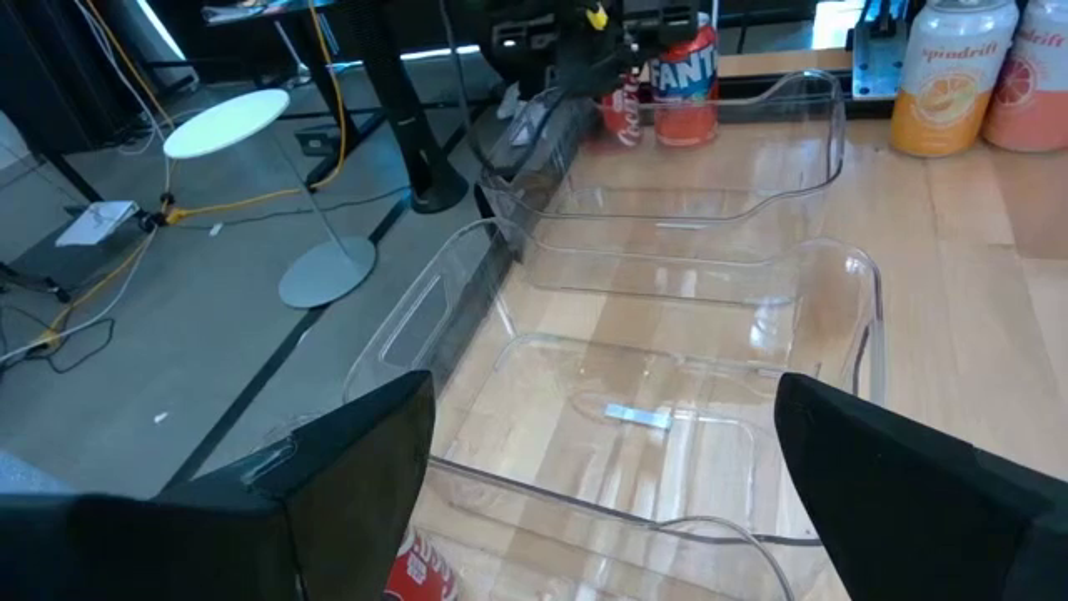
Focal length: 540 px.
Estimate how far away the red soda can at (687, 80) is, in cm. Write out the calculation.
True size ≈ 6.4 cm
Endpoints: (651, 80), (716, 80)
Apparent size = 716 − 651 = 65 px
Depth = focal length × true size / apparent size = 540 × 6.4 / 65 = 53.2 cm
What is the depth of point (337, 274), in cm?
206.0
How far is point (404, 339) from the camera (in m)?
0.340
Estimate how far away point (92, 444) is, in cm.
173.6
